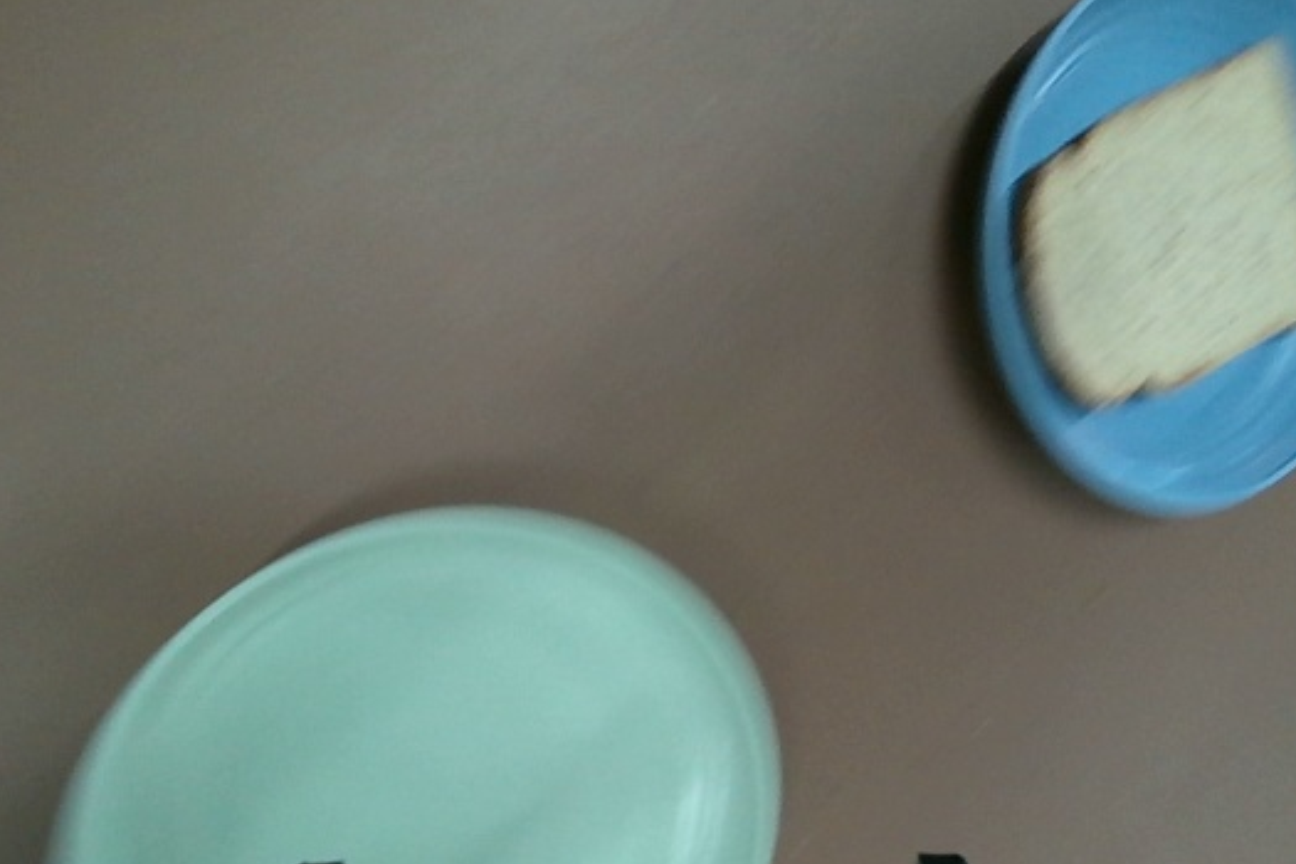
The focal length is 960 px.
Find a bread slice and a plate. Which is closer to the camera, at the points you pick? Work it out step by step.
Bread slice: pixel (1171, 225), depth ≈ 34.4 cm
Plate: pixel (485, 707), depth ≈ 29.7 cm
Compare the depths: 29.7 < 34.4
Answer: plate
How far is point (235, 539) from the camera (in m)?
0.272
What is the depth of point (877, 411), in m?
0.341
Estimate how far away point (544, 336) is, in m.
0.296
